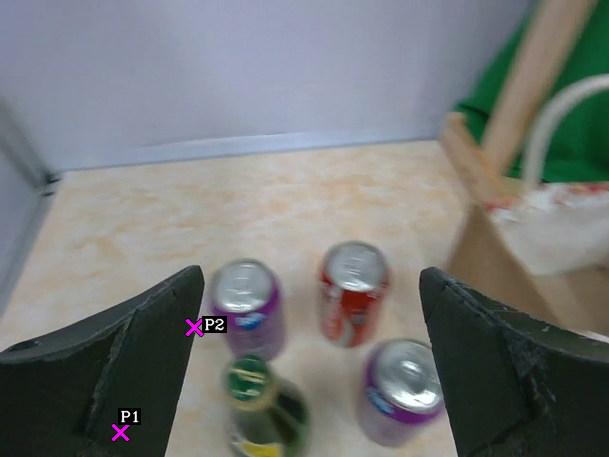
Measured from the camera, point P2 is 5.6 inches away.
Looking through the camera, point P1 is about 3.4 inches away.
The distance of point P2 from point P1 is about 2.2 inches.
